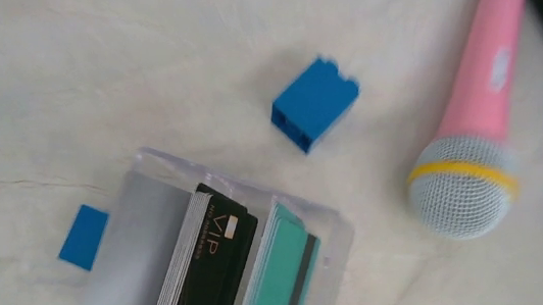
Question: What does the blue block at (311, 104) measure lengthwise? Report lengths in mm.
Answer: 45mm

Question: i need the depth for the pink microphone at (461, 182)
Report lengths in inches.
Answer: 7.7in

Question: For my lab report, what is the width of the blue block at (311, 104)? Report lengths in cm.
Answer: 3.1cm

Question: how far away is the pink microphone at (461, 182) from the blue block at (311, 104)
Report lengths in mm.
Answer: 86mm

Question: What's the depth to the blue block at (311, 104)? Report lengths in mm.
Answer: 218mm

